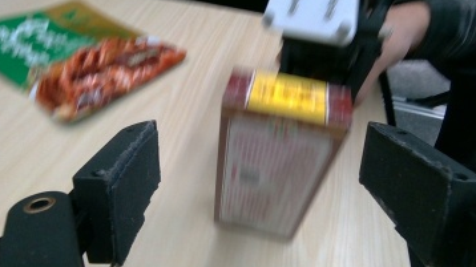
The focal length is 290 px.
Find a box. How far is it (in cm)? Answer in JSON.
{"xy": [285, 122], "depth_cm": 12.4}
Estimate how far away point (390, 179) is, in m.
0.084
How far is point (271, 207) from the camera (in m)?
0.178
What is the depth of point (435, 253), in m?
0.067
